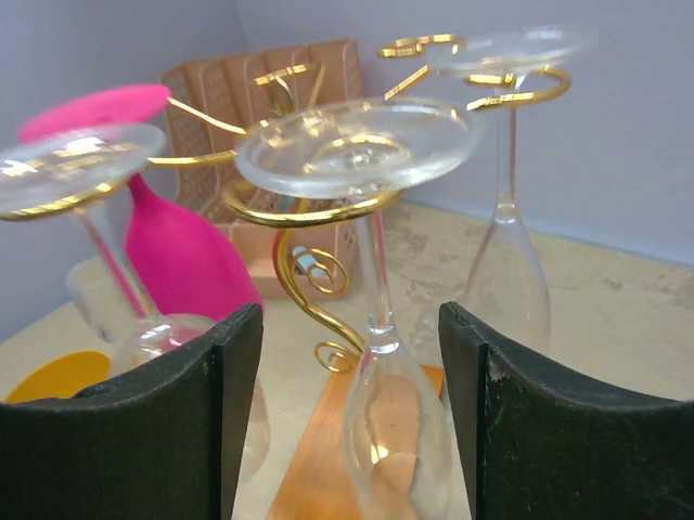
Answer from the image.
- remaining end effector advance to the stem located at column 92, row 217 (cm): 2.4
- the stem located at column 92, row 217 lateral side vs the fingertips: left
